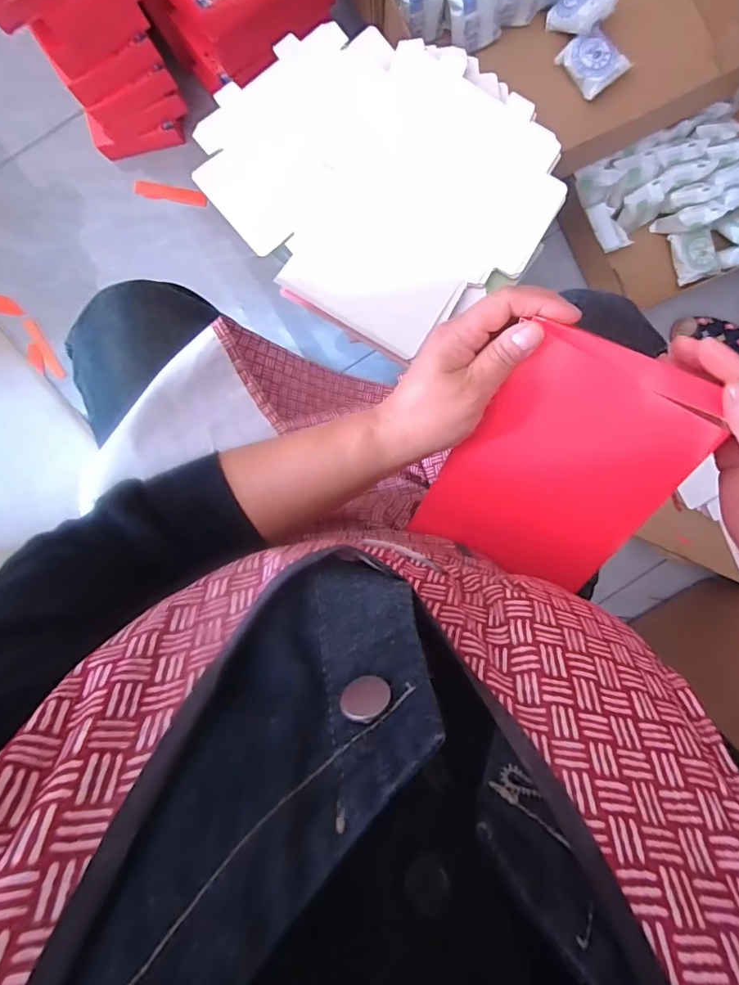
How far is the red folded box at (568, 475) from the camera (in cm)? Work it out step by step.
Edge pixels: (650, 356), (502, 570)
Actual span ≈ 17.3 cm
Span in the image = √((650 - 502)² + (570 - 356)²) = 260 px
Focal length ≈ 460 px
Distance = focal length × actual span / span in the image = 460 × 17.3 / 260 = 30.6 cm
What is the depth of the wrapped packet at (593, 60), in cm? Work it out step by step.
Edge pixels: (571, 39), (611, 85)
Actual span ≈ 9.0 cm
Span in the image = √((611 - 571)² + (85 - 39)²) = 61 px
Distance = focal length × actual span / span in the image = 460 × 9.0 / 61 = 67.9 cm
